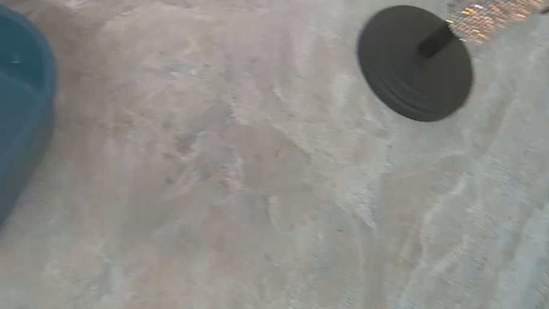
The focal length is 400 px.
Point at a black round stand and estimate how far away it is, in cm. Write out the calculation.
Pixel: (413, 58)
Edge pixels: (375, 15), (454, 110)
Size in pixels = √((454 − 375)² + (110 − 15)²) = 124 px
Actual size ≈ 11.1 cm
Distance = focal length × actual size ÷ size in pixels = 400 × 11.1 ÷ 124 = 35.8 cm
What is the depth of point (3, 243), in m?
0.261
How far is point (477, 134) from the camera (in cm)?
37.7
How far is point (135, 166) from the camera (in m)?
0.299
